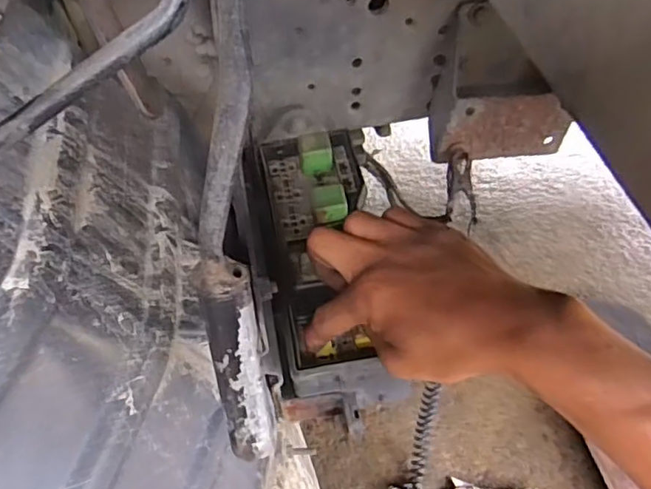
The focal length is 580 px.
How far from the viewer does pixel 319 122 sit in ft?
2.133

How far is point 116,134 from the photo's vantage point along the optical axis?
0.354 meters

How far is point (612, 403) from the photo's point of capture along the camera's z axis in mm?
294

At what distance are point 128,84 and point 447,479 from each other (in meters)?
0.827

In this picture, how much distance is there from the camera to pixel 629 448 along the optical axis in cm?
29.5

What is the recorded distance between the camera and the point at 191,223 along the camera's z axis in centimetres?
39.1

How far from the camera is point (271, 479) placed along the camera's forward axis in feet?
1.372

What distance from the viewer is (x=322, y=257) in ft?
1.205

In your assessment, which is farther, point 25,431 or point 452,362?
point 452,362

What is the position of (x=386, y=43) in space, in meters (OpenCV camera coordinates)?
(0.056, -0.192, 0.617)

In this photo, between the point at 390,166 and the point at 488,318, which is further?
the point at 390,166

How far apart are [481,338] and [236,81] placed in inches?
7.71

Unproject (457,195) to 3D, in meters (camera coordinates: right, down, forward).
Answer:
(0.139, -0.047, 0.663)

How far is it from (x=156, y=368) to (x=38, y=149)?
0.407 ft

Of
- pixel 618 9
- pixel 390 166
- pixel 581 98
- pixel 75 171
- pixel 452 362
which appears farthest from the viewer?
pixel 390 166

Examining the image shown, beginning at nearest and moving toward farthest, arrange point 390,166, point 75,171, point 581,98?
point 581,98 → point 75,171 → point 390,166

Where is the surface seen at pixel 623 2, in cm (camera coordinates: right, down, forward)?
(8.7, -6.9, 19.3)

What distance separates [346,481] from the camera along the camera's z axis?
907 mm

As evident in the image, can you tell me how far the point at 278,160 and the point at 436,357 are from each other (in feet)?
0.928

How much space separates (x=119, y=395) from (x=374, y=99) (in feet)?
1.565

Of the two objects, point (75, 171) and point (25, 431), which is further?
point (75, 171)

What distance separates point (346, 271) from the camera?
1.193 feet

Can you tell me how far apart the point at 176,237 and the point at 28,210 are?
0.102 meters
